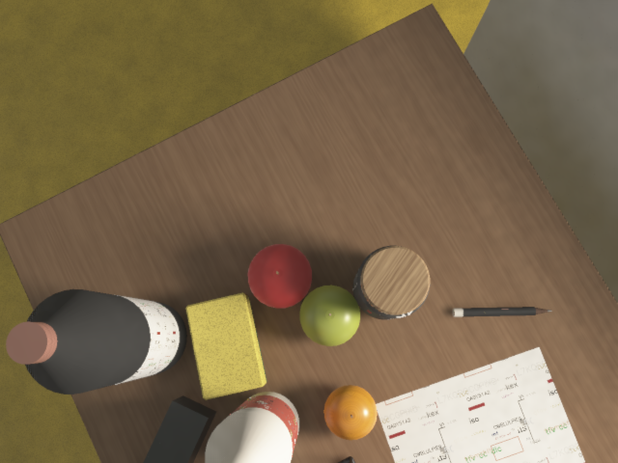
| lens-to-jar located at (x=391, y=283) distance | 61.4cm |
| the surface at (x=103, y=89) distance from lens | 145.0cm |
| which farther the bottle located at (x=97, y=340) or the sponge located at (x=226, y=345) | The sponge |
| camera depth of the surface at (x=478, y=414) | 70.9cm |
